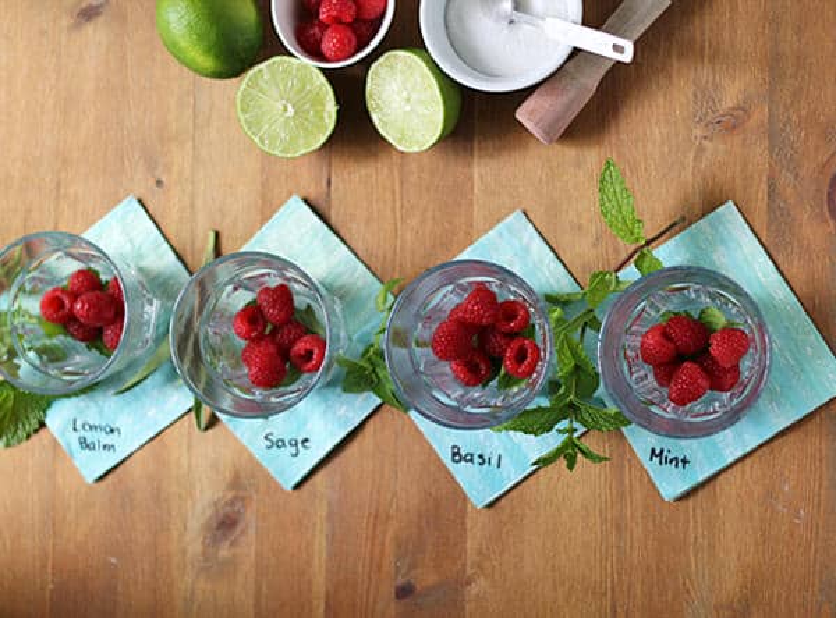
Distance of the clear glass tumbler seen at (x=225, y=348) from the lens, in metres? Digits only.
=> 0.841
Distance of the cut lime seen at (x=287, y=106) from the lens, in metres? Digits only.
=> 0.824
Distance of the mint sprig seen at (x=574, y=329) from the lens, in metres? Digits only.
=> 0.800
